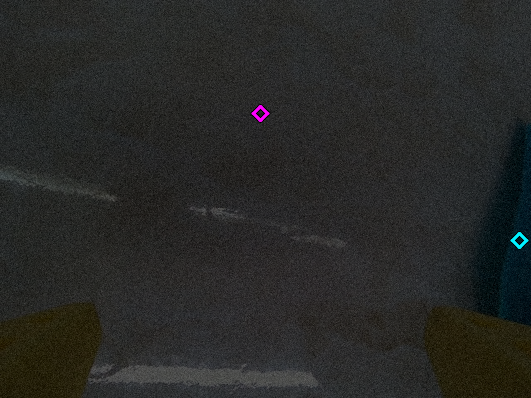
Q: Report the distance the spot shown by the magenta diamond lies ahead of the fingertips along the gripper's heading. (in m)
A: 0.067 m
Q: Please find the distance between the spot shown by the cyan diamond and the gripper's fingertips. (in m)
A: 0.164 m
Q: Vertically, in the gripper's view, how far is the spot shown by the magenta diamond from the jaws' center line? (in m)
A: Up: 0.045 m
